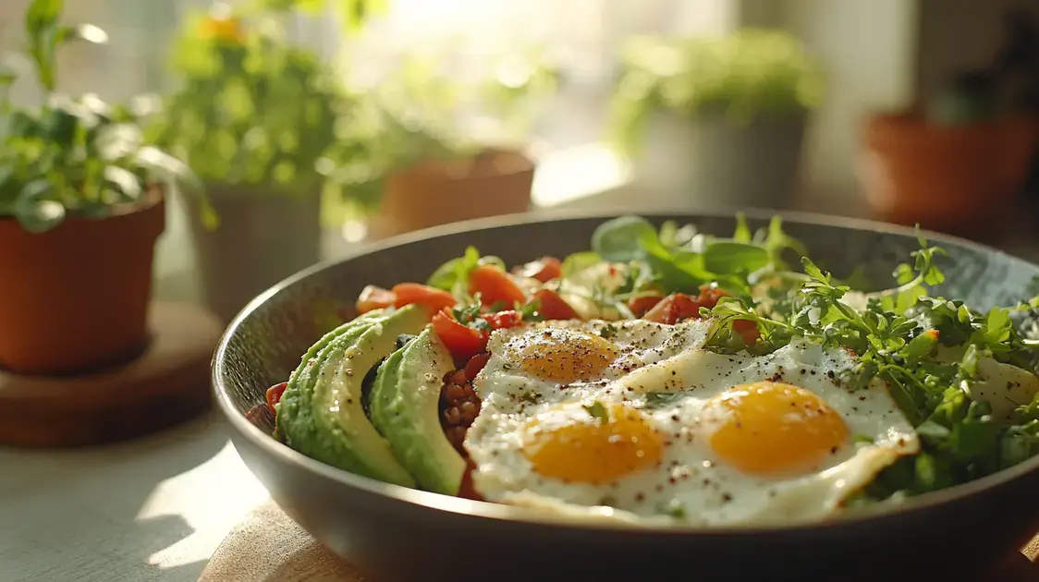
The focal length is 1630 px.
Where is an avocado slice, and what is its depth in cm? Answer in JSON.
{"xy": [338, 397], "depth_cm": 57.9}
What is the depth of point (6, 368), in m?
0.726
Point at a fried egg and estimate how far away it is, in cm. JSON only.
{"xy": [673, 426], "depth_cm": 57.2}
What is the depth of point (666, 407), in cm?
58.5
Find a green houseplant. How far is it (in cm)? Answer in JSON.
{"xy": [442, 140], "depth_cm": 89.4}
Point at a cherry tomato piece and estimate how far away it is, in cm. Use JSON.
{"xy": [421, 297], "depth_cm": 66.6}
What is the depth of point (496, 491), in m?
0.549
